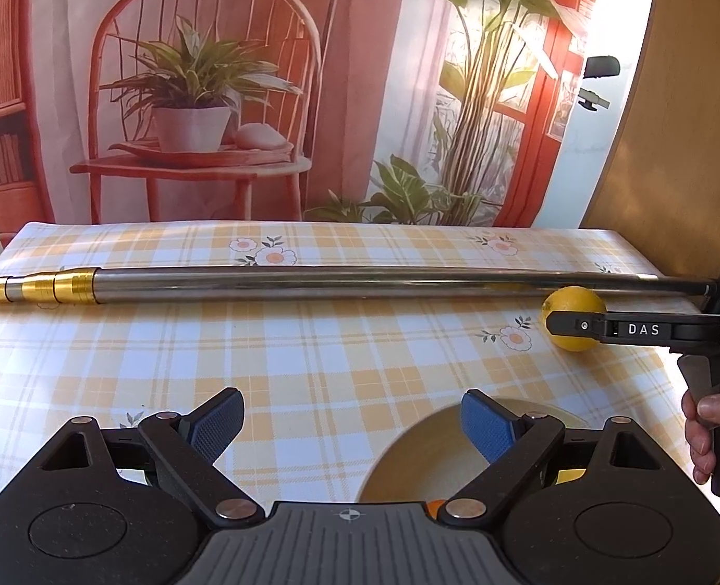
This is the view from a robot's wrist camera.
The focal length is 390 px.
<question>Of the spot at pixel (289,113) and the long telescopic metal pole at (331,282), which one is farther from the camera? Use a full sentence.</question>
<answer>Of the long telescopic metal pole at (331,282) and the spot at pixel (289,113), the one farther from the camera is the spot at pixel (289,113).</answer>
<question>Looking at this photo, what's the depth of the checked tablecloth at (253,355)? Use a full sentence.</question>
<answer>The depth of the checked tablecloth at (253,355) is 26.2cm.</answer>
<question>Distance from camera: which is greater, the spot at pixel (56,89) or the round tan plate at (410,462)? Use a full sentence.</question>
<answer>Between the spot at pixel (56,89) and the round tan plate at (410,462), the one lying at greater depth is the spot at pixel (56,89).</answer>
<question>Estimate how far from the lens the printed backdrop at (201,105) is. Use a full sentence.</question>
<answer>The distance between the lens and the printed backdrop at (201,105) is 56.4cm.</answer>
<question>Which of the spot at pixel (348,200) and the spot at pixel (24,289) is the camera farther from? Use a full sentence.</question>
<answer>Looking at the spot at pixel (348,200) and the spot at pixel (24,289), the one further back is the spot at pixel (348,200).</answer>
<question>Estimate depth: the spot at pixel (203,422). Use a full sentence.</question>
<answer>Relative to the camera, the spot at pixel (203,422) sits at a depth of 10.0cm.</answer>
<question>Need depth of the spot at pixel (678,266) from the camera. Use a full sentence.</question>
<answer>The spot at pixel (678,266) is at a depth of 54.8cm.</answer>
